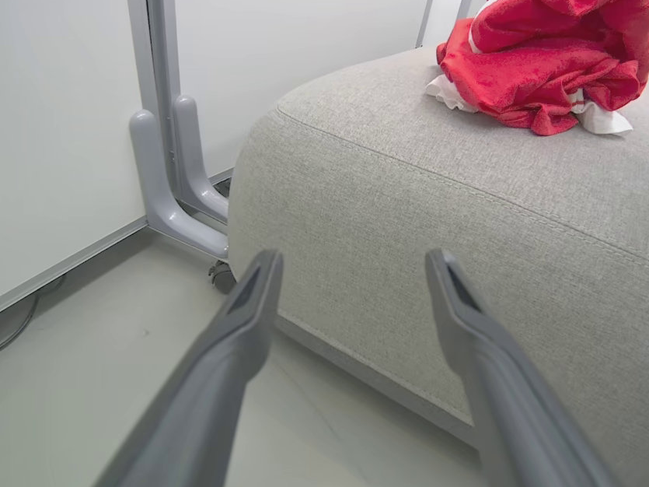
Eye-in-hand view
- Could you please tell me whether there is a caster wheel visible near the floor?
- Yes, there is.
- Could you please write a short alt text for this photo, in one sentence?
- A gripper's two grey fingers point towards a grey upholstered seat with a crumpled red and white cloth on top.
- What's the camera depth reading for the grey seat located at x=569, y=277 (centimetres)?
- 25.2 centimetres.
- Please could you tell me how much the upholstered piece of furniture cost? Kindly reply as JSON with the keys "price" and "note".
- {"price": null, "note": "The price can't be told from the photo."}
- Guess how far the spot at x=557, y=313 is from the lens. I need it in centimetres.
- 25.9 centimetres.
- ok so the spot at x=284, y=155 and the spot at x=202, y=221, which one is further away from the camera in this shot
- The spot at x=202, y=221.
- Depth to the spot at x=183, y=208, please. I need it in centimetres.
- 68.3 centimetres.
